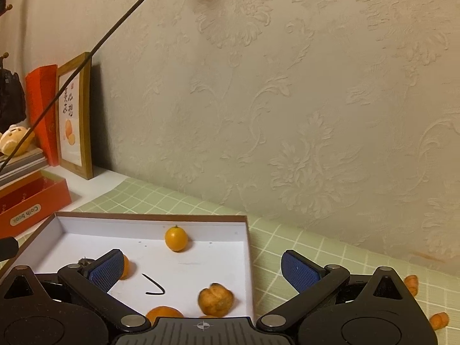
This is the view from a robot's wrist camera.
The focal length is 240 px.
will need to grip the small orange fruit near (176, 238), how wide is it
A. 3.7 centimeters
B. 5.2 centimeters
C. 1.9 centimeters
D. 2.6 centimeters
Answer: A
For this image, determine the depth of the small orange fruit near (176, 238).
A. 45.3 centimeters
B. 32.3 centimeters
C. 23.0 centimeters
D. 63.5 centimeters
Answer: B
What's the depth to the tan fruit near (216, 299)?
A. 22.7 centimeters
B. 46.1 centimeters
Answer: A
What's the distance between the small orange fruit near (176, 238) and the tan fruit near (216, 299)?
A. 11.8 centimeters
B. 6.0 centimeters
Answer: A
